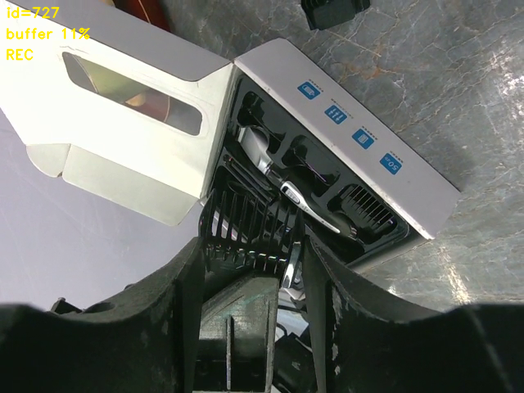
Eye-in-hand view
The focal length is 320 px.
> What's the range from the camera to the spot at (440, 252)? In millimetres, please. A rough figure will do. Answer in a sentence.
In camera coordinates, the spot at (440, 252) has a depth of 309 millimeters.
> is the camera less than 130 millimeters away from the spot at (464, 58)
no
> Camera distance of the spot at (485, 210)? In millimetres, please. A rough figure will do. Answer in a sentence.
The spot at (485, 210) sits 253 millimeters from the camera.
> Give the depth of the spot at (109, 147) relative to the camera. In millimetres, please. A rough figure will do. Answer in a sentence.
As far as I can tell, the spot at (109, 147) is 439 millimeters from the camera.
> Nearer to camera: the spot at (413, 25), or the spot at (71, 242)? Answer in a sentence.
Depth-wise, of the spot at (413, 25) and the spot at (71, 242), the nearer is the spot at (413, 25).
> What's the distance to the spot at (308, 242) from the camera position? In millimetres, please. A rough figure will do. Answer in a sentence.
As far as I can tell, the spot at (308, 242) is 131 millimeters from the camera.
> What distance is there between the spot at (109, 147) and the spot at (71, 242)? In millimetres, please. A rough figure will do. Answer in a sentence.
The 3D distance between the spot at (109, 147) and the spot at (71, 242) comes to 253 millimeters.
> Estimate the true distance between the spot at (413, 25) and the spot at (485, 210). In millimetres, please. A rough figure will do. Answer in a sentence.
The 3D distance between the spot at (413, 25) and the spot at (485, 210) comes to 154 millimeters.
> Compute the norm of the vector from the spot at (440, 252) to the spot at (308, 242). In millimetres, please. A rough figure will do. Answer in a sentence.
The real-world distance between the spot at (440, 252) and the spot at (308, 242) is approximately 239 millimeters.
